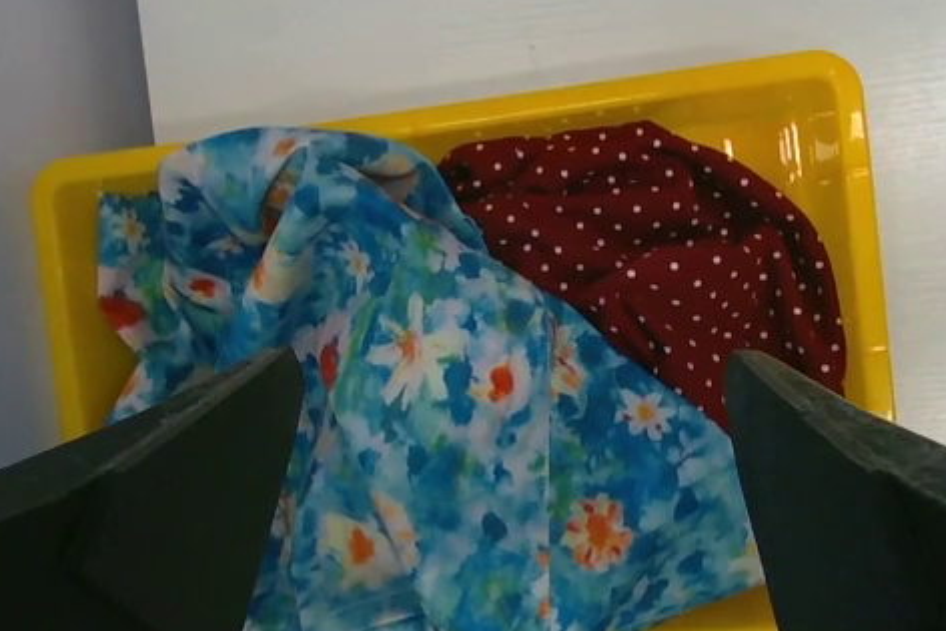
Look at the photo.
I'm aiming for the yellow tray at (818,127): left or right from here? Right.
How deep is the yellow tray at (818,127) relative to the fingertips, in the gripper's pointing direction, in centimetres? Approx. 17.7 cm.
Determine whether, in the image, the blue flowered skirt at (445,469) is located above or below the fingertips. Below.
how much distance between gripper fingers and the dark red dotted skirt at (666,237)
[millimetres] Approx. 209 mm.
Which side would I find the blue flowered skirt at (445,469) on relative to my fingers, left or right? Left.
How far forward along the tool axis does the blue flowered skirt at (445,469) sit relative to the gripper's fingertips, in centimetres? Approx. 4.5 cm.
